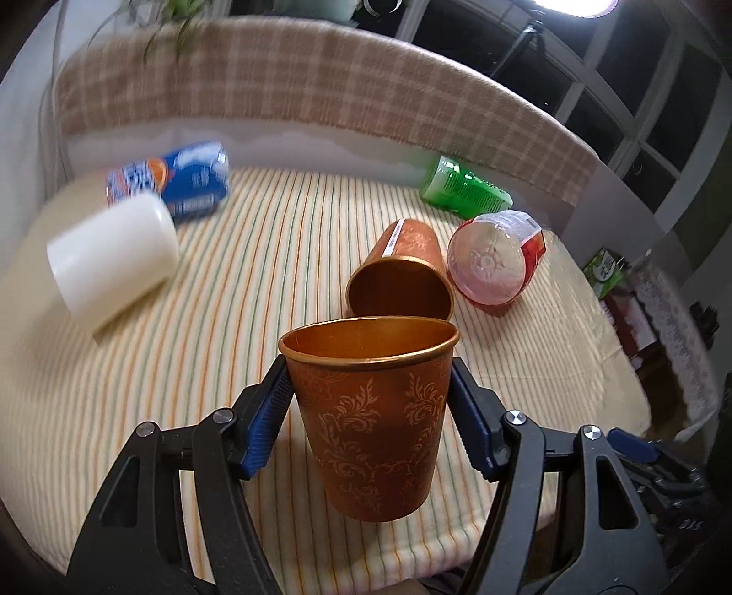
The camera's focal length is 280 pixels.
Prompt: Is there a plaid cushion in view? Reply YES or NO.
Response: YES.

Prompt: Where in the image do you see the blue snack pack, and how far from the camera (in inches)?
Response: (182, 181), 7.6 inches

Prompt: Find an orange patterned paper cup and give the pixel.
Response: (373, 412)

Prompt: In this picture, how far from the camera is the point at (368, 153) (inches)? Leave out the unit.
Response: 13.8

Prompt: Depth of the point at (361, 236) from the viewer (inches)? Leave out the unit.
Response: 11.1

